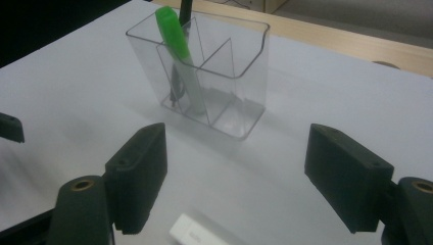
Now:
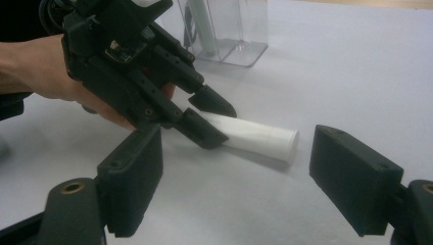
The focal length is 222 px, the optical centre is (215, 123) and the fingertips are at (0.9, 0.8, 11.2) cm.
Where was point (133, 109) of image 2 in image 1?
out of view
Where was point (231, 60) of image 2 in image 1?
[222, 127]
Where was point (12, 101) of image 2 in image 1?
out of view
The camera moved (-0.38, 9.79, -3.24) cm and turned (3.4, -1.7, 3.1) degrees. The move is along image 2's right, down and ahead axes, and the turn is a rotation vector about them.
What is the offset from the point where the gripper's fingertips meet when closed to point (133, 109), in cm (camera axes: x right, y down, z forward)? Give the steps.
Same point in image 1: out of view, so can't triangulate
Depth ≈ 15.4 cm
Right of the camera = (x - centre x) × depth / focal length = (133 - 215) × 15.4 / 222 = -5.7 cm
Down from the camera = (y - centre y) × depth / focal length = (109 - 123) × 15.4 / 222 = -1.0 cm
Offset = (right, down, depth) - fingertips = (-5.7, -1.0, 15.4) - (0.9, 0.8, 11.2) = (-6.6, -1.8, 4.2) cm
If I closed now, would that point be between the fingertips? no
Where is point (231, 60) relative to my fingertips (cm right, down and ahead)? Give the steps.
Same point in image 1: (222, 127)
Lens distortion: small
With the camera's turn undone = (222, 127) rotated by (-3.4, 1.7, -3.1) degrees = (229, 140)
Parallax in y = 140 - 60 = 80 px
Pixels from centre = 140 - 123 = 17 px
Depth = (focal length × move down - pixels from centre × move ahead) / parallax = (222 × 9.79 - 17 × (-3.24)) / 80 = (2173.38 - (-55.08)) / 80 = 2228.46 / 80 = 27.9 cm
Right of the camera = (x - centre x) × depth / focal length = (231 - 215) × 27.9 / 222 = 2.0 cm
Down from the camera = (y - centre y) × depth / focal length = (60 - 123) × 27.9 / 222 = -7.9 cm
Offset = (right, down, depth) - fingertips = (2.0, -7.9, 27.9) - (0.9, 0.8, 11.2) = (1.1, -8.7, 16.7) cm
If I closed now, would that point be between the fingertips? no
